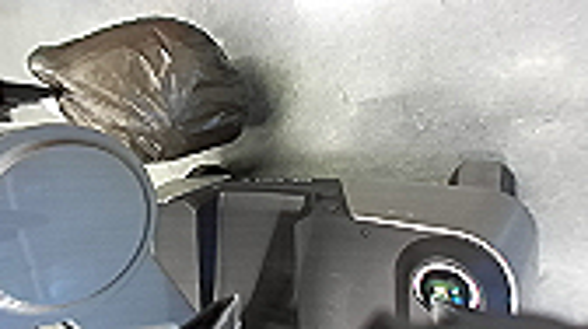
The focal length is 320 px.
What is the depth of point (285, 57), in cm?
65.9
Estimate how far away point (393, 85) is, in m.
0.552
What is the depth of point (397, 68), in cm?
54.3
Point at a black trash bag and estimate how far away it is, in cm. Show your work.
Pixel: (148, 82)
Edge pixels: (64, 114), (233, 67)
Size in pixels = sqrt((233 - 64)^2 + (114 - 67)^2) = 175 px
Actual size: about 29.4 cm
Depth = focal length * actual size / size in pixels = 320 * 29.4 / 175 = 53.8 cm
